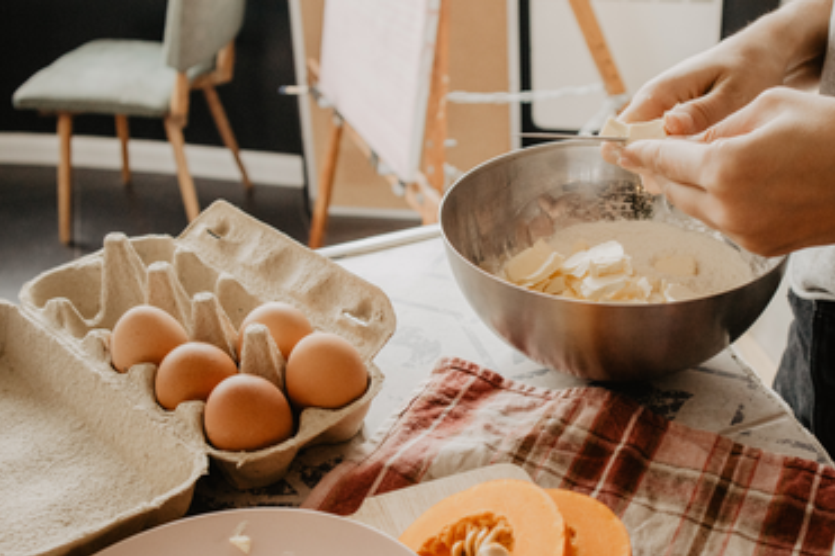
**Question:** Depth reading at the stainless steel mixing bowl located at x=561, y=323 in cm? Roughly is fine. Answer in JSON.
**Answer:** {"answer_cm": 58}

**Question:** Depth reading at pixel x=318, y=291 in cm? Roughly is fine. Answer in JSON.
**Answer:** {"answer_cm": 68}

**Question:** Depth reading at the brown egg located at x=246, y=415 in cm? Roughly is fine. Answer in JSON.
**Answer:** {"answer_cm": 54}

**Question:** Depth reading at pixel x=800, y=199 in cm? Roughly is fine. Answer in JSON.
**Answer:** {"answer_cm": 51}

